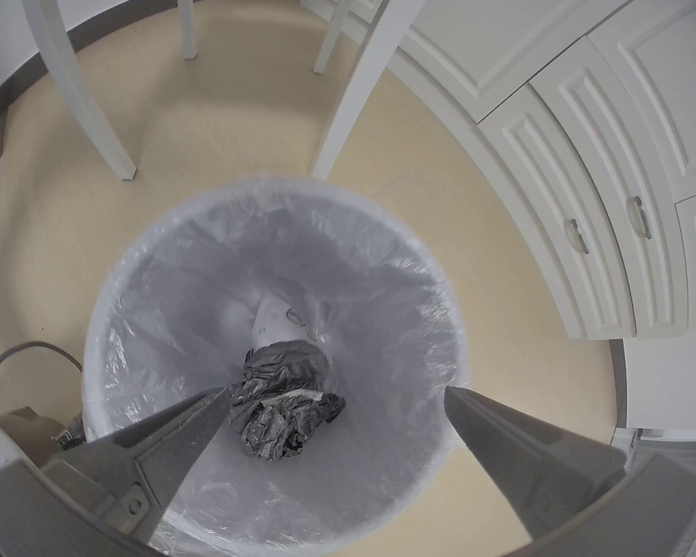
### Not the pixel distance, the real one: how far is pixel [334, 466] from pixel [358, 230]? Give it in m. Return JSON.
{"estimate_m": 0.182}

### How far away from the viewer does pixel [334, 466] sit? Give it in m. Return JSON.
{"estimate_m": 0.155}

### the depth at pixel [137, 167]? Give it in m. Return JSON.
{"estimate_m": 0.283}

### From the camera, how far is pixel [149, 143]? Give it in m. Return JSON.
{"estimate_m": 0.295}

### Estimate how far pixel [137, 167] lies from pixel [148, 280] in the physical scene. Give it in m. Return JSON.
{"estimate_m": 0.378}

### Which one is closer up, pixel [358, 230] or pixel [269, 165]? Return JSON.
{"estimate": "pixel [358, 230]"}

